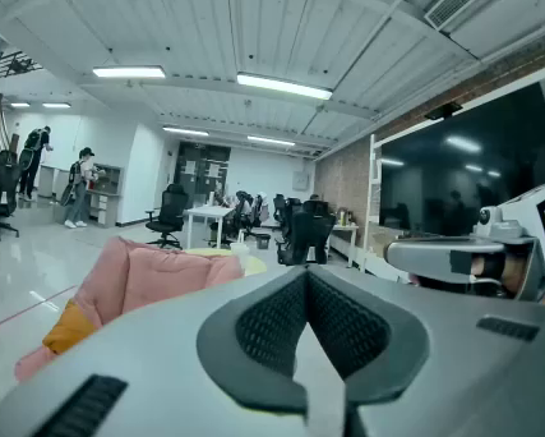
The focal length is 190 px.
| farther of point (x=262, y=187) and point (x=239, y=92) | Point (x=262, y=187). |
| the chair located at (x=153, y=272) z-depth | 2.5 ft. |
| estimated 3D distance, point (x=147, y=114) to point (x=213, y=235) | 10.5 ft. |
